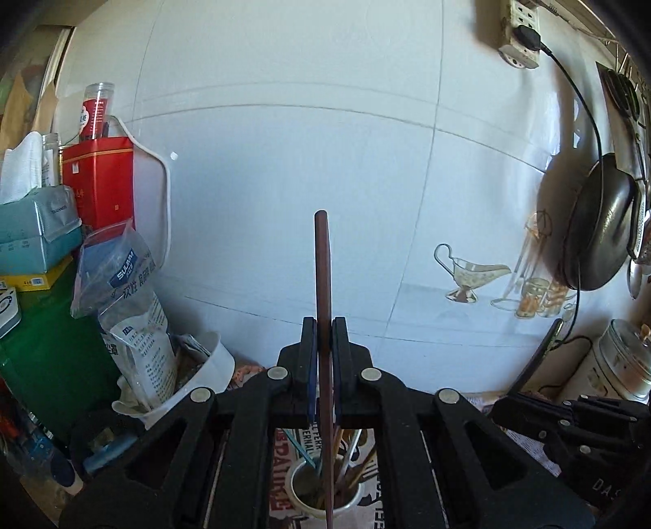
distance from camera to the white tiled wall located at (284, 162): 27.5 centimetres.
which nearer the plastic bag located at (134, 309) or the point at (283, 457): The plastic bag located at (134, 309).
the white bowl located at (212, 366) distance from lens: 26.4 centimetres.
